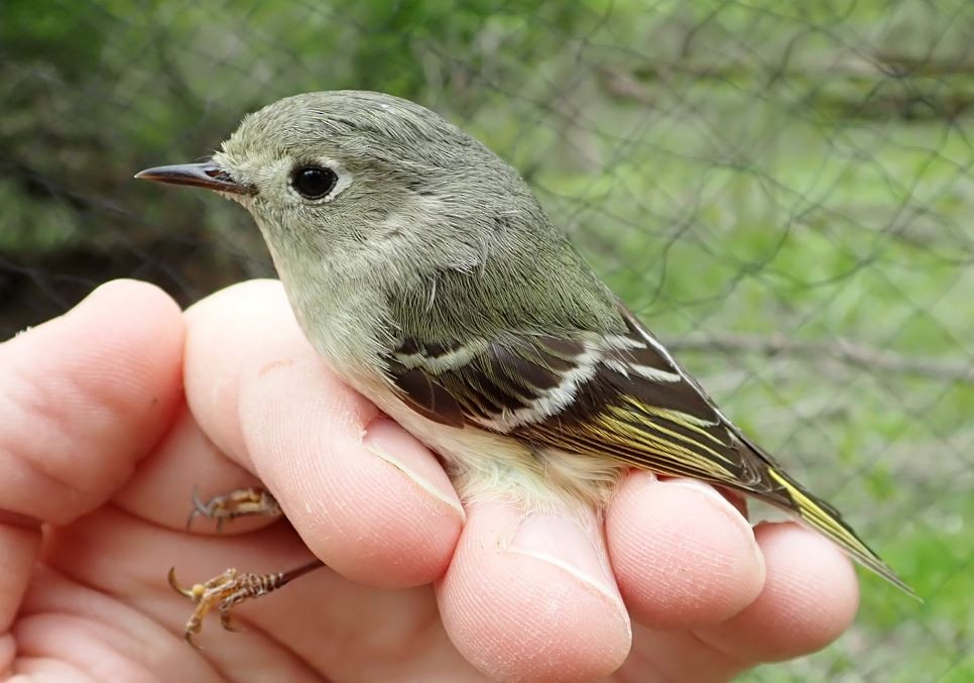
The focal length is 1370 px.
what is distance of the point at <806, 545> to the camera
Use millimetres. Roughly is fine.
148
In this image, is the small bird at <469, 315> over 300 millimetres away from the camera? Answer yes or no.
No
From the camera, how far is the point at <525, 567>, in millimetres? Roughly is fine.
128
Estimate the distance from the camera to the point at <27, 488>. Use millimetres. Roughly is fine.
140
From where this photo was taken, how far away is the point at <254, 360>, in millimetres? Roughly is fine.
143
